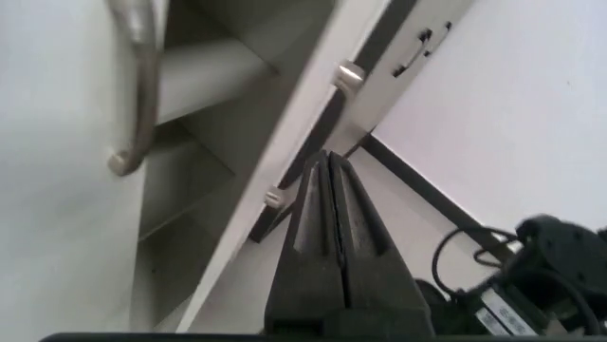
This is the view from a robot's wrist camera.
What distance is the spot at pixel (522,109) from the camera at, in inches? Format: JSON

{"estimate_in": 33}

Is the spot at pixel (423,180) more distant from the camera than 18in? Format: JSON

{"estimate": true}

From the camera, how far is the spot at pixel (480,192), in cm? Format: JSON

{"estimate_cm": 101}

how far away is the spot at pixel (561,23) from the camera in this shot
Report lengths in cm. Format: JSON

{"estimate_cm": 72}

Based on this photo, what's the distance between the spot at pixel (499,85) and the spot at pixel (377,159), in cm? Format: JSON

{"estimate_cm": 44}

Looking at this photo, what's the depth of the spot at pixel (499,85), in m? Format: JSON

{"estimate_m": 0.84}

